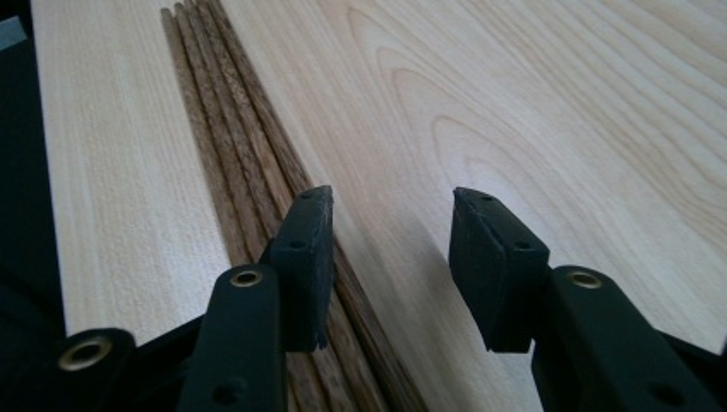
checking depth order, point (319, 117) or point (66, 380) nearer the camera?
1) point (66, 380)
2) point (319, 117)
1
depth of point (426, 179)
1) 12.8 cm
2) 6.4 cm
1
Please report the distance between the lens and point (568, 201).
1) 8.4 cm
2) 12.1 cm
2
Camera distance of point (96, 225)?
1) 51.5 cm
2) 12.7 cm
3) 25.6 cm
2
